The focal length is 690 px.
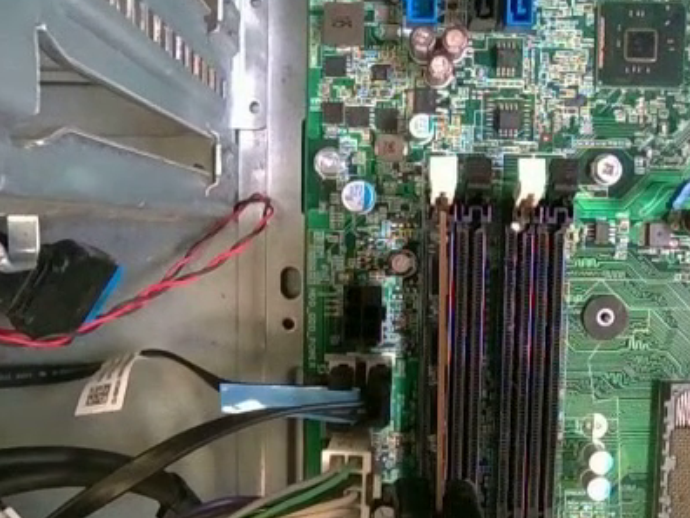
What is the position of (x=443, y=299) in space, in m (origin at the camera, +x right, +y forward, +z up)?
(0.025, 0.171, -0.010)

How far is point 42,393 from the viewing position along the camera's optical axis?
0.200m

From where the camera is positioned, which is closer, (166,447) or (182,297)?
(166,447)

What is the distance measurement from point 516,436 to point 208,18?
0.417ft

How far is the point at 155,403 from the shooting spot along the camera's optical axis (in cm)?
19.7

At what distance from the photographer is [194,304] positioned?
19.6 cm

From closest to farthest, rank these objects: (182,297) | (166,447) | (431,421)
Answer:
(166,447) → (431,421) → (182,297)

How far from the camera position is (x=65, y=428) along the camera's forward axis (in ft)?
0.653

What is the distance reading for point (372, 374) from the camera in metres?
0.174

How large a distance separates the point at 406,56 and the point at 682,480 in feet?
0.442

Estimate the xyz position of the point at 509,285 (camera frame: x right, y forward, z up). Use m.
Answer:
(0.042, 0.175, -0.007)

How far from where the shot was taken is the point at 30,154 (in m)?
0.083

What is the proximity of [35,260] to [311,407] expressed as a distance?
7.7cm

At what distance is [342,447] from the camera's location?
0.173 meters

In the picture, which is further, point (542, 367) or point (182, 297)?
point (182, 297)

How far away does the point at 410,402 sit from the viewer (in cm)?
18.0

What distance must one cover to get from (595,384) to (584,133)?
0.219 ft

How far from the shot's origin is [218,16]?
0.549 feet

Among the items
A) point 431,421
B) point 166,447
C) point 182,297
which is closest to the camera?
point 166,447

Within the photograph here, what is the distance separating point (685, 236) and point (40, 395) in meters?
0.184

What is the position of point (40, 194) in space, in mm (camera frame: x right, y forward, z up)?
(-38, 89, 8)

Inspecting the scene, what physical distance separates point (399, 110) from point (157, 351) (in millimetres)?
93

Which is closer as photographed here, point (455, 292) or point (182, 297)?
point (455, 292)
